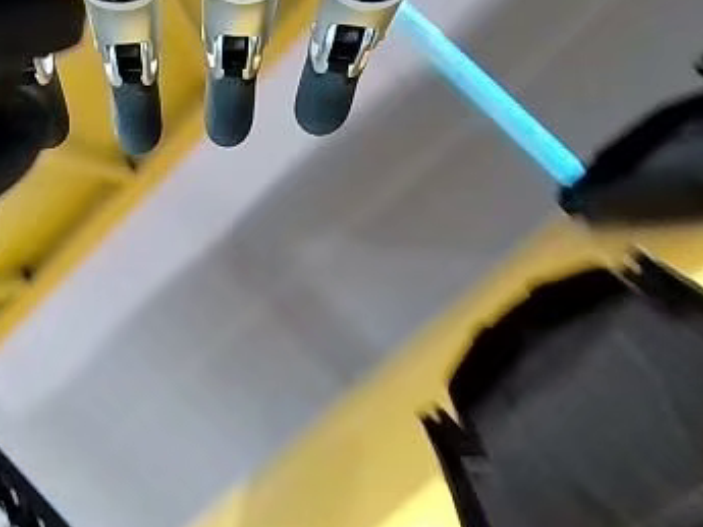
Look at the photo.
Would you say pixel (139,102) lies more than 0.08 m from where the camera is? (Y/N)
Y
